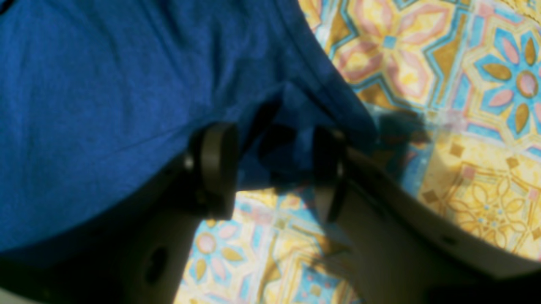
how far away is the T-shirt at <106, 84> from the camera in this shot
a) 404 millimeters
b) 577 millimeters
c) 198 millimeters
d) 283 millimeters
c
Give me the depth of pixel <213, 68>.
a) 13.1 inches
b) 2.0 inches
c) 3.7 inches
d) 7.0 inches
d
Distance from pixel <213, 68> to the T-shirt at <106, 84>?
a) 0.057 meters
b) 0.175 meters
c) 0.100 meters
c
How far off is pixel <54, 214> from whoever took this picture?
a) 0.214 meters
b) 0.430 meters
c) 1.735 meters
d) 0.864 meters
a
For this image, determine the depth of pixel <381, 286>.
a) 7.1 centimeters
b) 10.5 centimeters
a
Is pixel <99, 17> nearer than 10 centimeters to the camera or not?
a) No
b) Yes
a
